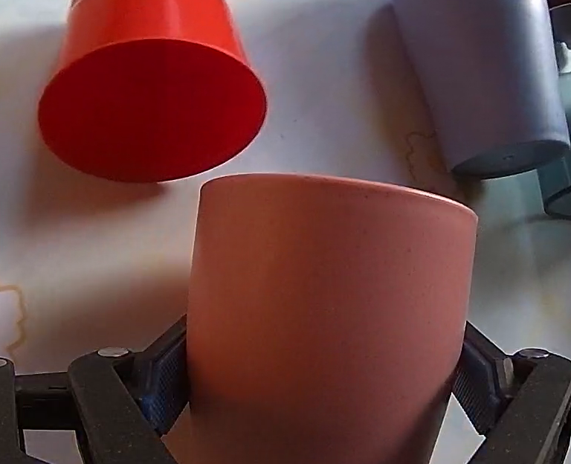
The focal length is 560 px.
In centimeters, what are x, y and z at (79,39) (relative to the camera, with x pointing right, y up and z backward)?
(-5.2, 4.7, -12.7)

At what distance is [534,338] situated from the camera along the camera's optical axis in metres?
0.216

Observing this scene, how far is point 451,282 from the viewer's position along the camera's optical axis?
104mm

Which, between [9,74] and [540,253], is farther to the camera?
[540,253]

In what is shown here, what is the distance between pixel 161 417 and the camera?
0.346 ft

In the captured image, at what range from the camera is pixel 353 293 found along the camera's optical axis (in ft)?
0.313

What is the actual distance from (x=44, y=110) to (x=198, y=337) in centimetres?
7.3

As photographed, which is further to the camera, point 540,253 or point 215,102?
point 540,253

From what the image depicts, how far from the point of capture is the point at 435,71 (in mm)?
205

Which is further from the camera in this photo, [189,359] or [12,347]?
[12,347]

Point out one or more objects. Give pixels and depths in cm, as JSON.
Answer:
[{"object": "pink cup", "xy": [329, 326], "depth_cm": 9.6}, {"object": "glossy red cup", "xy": [151, 65], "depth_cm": 12.8}, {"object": "smooth blue cup", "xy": [474, 43], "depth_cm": 19.1}]

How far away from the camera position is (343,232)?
94mm

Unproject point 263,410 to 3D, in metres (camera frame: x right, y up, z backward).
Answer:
(-0.004, -0.034, -0.101)

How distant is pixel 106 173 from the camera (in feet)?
0.535

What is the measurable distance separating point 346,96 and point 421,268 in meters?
0.135

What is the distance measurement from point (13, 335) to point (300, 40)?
15.6 centimetres

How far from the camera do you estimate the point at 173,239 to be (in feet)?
0.567

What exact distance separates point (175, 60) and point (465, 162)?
120 millimetres
